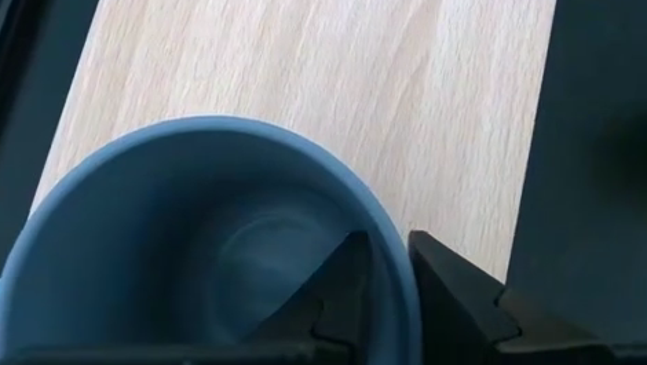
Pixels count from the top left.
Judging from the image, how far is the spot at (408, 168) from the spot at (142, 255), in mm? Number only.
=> 102
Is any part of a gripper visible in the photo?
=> Yes, at the bottom edge.
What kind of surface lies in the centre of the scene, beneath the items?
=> A light wood-grain board.
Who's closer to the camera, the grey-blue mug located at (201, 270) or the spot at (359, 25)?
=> grey-blue mug located at (201, 270)
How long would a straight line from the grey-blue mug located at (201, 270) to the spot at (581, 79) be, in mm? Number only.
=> 301
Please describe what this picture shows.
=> The picture shows a blue, round, open-topped container, apparently empty, with the dark jaws of a gripper on either side of its rim, above a light wood-grain board on a dark surface.
